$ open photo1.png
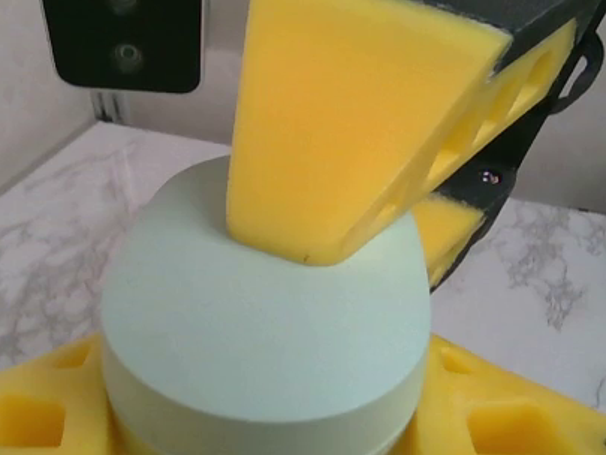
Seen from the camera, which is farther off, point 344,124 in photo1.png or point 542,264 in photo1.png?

point 542,264 in photo1.png

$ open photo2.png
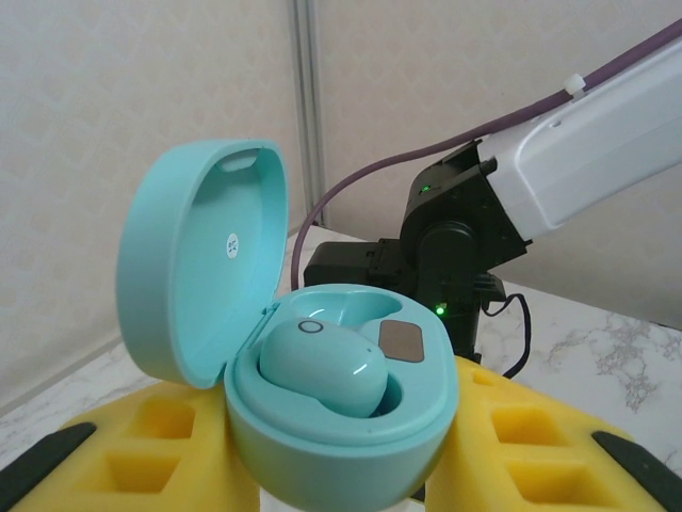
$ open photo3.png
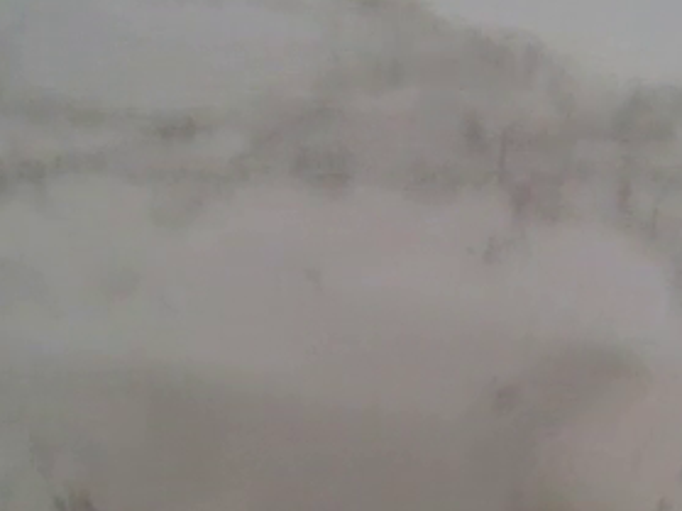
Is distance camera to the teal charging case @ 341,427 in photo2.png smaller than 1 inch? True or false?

false

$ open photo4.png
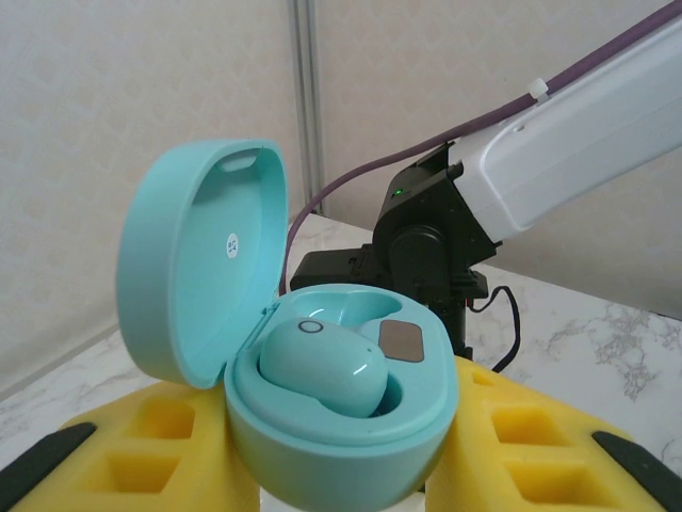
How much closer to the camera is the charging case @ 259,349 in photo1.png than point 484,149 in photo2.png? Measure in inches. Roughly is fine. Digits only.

7

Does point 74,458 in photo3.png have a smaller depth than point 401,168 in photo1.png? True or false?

false

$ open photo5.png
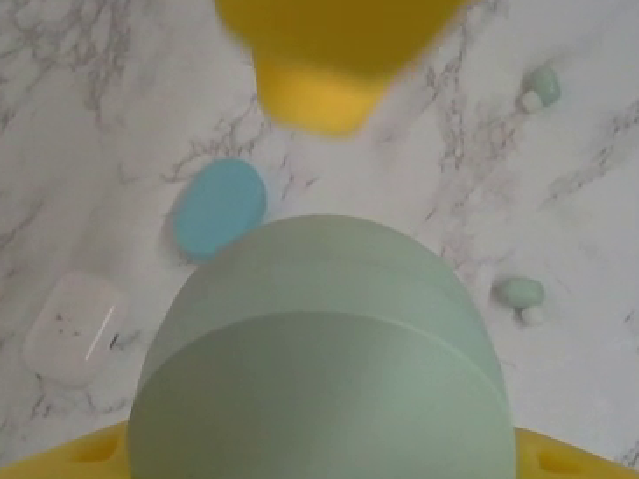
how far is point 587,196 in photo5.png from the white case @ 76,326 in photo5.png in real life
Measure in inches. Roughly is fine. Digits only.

11

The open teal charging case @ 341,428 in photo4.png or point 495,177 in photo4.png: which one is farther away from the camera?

point 495,177 in photo4.png

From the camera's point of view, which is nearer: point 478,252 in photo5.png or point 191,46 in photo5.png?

point 478,252 in photo5.png

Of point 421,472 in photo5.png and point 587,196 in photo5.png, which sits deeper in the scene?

point 587,196 in photo5.png

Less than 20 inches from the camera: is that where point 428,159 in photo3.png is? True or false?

true

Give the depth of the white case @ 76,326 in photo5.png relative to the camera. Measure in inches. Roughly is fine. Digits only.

14

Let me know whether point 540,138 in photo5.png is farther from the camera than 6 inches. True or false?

true

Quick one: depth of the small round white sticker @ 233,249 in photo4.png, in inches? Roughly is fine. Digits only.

4

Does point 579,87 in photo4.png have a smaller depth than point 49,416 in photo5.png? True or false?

true

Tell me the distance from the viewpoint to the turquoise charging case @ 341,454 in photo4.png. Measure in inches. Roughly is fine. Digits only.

2

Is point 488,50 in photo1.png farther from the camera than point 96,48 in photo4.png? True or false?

false

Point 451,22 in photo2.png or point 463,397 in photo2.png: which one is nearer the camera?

point 463,397 in photo2.png

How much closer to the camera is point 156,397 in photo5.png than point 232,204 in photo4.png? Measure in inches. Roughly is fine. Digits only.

1

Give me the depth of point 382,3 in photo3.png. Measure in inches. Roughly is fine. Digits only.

11

